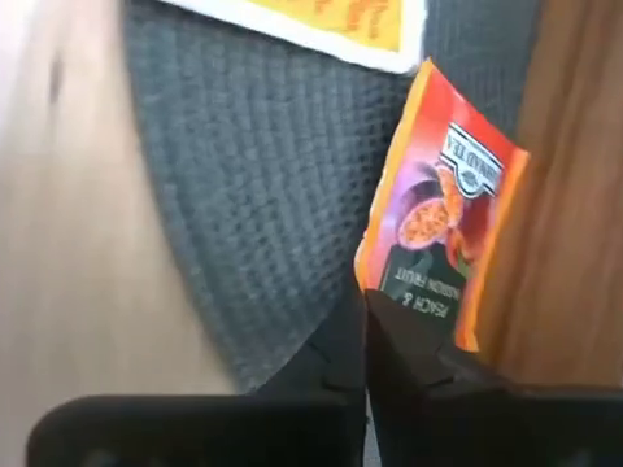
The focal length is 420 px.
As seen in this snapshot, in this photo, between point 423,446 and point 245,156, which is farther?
point 245,156

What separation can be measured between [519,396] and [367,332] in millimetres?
45

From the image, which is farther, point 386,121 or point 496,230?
point 496,230

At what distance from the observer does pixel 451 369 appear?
6.4 cm

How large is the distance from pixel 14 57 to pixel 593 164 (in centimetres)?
16.1

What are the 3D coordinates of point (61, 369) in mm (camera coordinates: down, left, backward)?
(25, 46, -79)

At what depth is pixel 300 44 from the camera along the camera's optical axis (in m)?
0.101

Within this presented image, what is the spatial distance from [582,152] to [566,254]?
37mm

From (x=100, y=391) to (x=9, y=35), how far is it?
6.6cm

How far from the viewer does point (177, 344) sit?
91mm

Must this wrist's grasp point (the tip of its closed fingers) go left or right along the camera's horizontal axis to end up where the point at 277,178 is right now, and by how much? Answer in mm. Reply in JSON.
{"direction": "left", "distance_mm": 22}

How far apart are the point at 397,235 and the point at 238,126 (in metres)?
0.052

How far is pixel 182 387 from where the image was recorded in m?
0.092

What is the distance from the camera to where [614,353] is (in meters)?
0.116

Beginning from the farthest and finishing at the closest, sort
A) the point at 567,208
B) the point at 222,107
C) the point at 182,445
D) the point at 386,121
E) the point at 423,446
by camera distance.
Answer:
the point at 567,208, the point at 386,121, the point at 222,107, the point at 423,446, the point at 182,445

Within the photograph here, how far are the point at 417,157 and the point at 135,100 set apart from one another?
73mm

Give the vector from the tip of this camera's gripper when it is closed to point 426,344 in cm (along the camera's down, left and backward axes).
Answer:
(0.0, -0.6, 3.5)

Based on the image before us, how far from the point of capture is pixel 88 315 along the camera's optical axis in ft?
0.267

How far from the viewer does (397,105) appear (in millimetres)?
123

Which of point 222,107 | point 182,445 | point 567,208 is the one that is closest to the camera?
point 182,445

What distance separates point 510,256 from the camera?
149 mm

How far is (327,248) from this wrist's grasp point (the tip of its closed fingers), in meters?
0.018

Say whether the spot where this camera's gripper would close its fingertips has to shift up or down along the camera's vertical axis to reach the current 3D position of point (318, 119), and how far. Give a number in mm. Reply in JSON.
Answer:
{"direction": "up", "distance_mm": 48}

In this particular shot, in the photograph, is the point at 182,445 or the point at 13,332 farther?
the point at 13,332

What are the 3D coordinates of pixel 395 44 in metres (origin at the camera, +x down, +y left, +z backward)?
(-0.054, -0.024, -0.119)

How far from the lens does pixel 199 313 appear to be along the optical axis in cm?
9.2

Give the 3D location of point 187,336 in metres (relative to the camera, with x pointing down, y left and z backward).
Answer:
(0.022, 0.027, -0.092)
